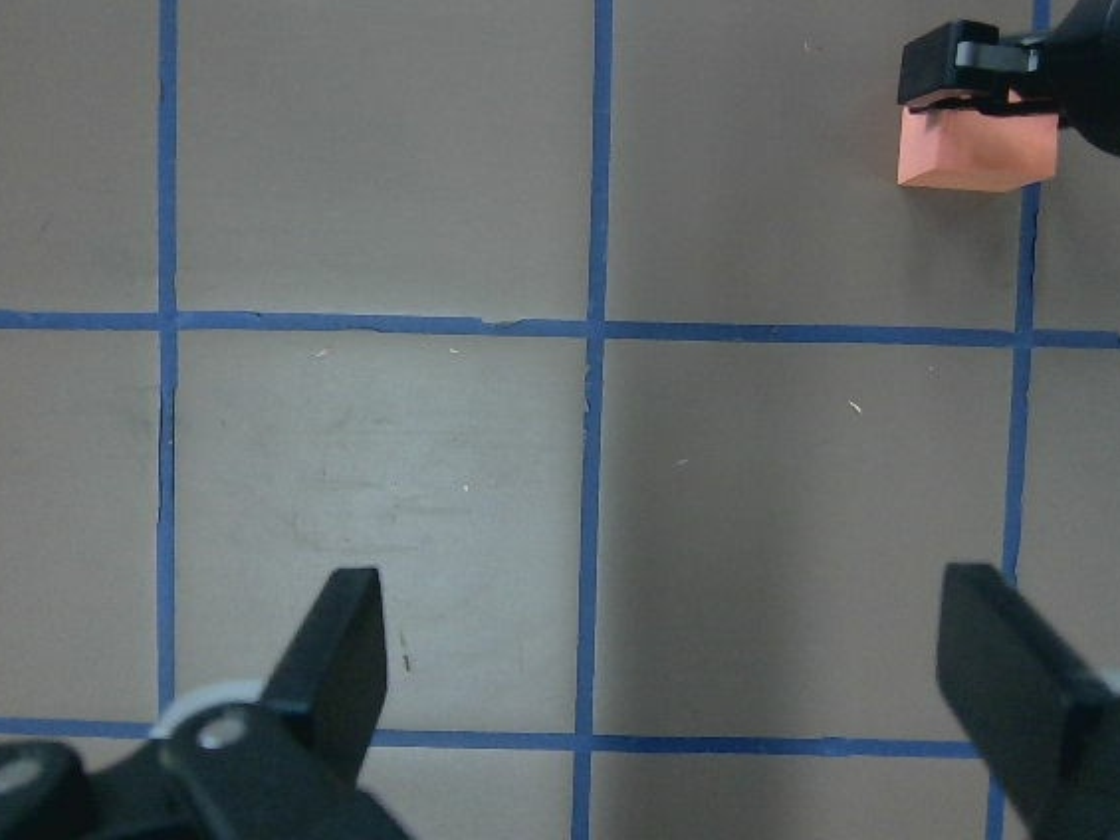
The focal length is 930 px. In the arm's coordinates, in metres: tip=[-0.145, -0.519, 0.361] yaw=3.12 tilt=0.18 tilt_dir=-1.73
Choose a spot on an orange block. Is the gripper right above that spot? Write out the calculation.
Orange block: pixel (948, 147)
Spot straight below the gripper: (613, 409)
Gap right in the picture ≈ 0.164 m
Gap up in the picture ≈ 0.132 m
Picture right, in the arm's axes = (cos(yaw), sin(yaw)) = (cos(3.12), sin(3.12)) = (-1.000, 0.022)
Picture up, in the arm's axes = (-sin(yaw), cos(yaw)) = (-0.022, -1.000)
Move = gap right × picture right + gap up × picture up = 0.164 × (-1.000, 0.022) + 0.132 × (-0.022, -1.000) = (-0.167, -0.128) m
Target = tip + move = (-0.145, -0.519) + (-0.167, -0.128) = (-0.312, -0.647) m
Distance to move = √((-0.167)² + (-0.128)²) = 0.210 m
Lined up (within 0.02 m)? 0.210 ≥ 0.02, so no
